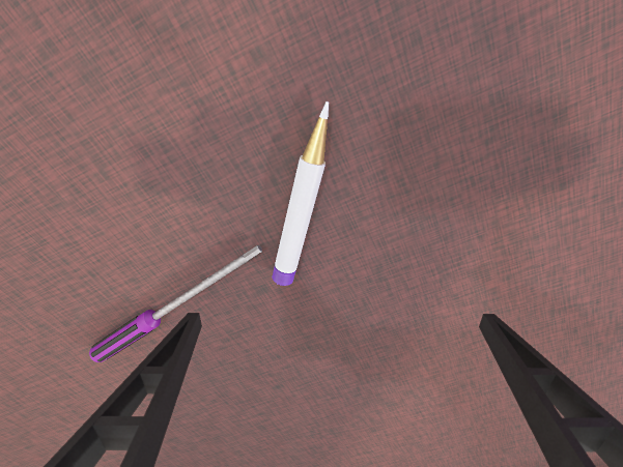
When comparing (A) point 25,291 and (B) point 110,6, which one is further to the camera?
(A) point 25,291

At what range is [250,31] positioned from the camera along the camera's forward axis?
0.462 ft

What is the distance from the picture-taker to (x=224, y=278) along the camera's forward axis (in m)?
0.205

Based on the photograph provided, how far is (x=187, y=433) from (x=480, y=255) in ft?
0.871

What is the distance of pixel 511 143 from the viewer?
0.167 m

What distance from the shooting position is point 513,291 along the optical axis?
8.49 inches

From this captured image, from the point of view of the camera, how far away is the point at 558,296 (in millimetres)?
219

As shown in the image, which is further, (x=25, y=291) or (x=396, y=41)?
(x=25, y=291)

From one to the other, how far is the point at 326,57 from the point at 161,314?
0.164 meters

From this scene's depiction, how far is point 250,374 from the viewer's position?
9.89 inches

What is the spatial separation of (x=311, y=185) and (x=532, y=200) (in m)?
0.116

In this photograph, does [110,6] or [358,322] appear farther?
[358,322]

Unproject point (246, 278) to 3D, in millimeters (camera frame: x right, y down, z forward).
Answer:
(-38, 26, 205)

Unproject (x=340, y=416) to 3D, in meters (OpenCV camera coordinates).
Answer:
(0.023, 0.147, 0.281)

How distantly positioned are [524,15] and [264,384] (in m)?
0.258

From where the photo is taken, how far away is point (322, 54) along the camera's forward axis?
145mm

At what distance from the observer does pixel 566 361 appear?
0.252 m
